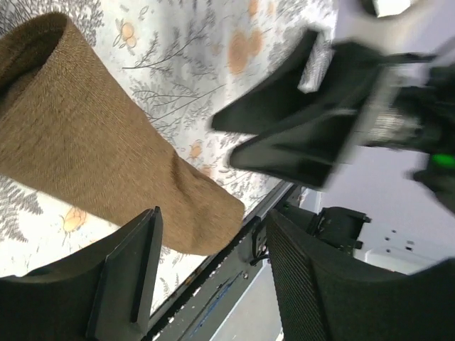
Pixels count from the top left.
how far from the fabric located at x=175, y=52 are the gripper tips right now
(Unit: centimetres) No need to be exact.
Approx. 16cm.
